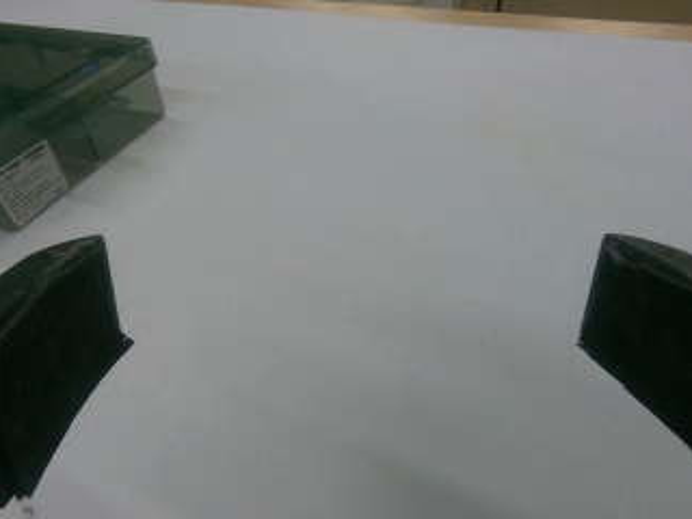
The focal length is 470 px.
### How far off is point <664, 50> from whoever took this picture? Answer in meters. Reply in plain English.
The camera's distance to point <664, 50> comes out to 0.319 metres.

### Work out how far point <243, 187> is from the camera's viewpoint. Answer in meters. Reply in plain English.
The range from the camera to point <243, 187> is 0.236 metres.

### So how far away from us is point <139, 81> in this picture? Answer in meters. Reply in plain English.
The camera's distance to point <139, 81> comes out to 0.270 metres.

### What is the direct line distance between point <664, 50> and point <7, 310>? Answer in meters. Reply in plain English.
The estimated distance from point <7, 310> to point <664, 50> is 0.389 metres.

### Give me the range from the camera to point <33, 184>. Answer in meters. Reply in plain English.
Along the camera's viewing axis, point <33, 184> is 0.222 metres out.

### Farther one, point <686, 200> or point <7, 310>? Reply in plain English.
Of point <686, 200> and point <7, 310>, the camera is farther from point <686, 200>.

### From the camera, how far is point <113, 29>? Answer in meters. Reply in plain English.
The camera's distance to point <113, 29> comes out to 0.426 metres.

### how far away is point <113, 29> from point <243, 187>
Answer in meters. Reply in plain English.
The straight-line distance between point <243, 187> and point <113, 29> is 0.310 metres.

